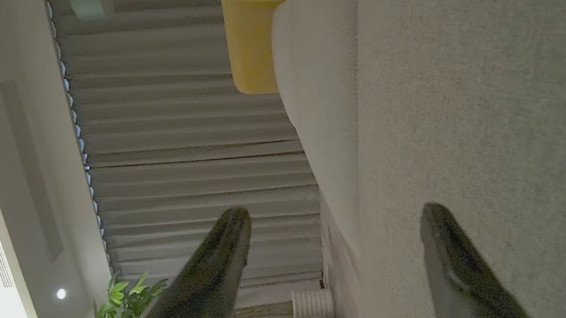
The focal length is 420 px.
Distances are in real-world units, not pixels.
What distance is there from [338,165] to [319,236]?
3.628 meters

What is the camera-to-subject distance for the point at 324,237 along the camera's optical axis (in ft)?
12.581

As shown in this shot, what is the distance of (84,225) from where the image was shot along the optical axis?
4.052 m

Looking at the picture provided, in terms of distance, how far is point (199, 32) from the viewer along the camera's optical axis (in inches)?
144.63

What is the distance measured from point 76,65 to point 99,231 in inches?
58.63

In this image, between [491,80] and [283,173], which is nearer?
[491,80]

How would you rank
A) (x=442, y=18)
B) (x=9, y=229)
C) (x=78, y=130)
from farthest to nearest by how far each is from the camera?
(x=78, y=130), (x=9, y=229), (x=442, y=18)

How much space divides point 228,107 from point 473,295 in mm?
3845

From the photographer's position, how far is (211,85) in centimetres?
379.3

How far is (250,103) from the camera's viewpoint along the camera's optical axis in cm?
384.5

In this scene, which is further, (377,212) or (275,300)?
(275,300)

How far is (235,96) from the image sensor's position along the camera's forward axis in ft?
12.547

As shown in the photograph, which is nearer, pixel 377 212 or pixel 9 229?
pixel 377 212

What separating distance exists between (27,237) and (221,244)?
4011mm

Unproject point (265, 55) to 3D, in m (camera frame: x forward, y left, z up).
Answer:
(2.966, 0.111, 0.701)

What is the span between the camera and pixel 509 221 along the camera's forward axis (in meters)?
0.149

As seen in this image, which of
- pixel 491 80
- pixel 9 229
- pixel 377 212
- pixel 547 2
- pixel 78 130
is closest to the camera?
pixel 547 2

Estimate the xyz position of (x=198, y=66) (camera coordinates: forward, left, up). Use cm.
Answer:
(375.0, 71.1, 78.4)

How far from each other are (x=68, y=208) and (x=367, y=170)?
4183 mm

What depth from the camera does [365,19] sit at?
0.340m

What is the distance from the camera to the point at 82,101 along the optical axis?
12.443 ft

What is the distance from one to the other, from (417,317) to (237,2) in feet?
9.140

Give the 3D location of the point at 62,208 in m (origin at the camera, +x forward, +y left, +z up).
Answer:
(3.996, 1.976, -0.451)
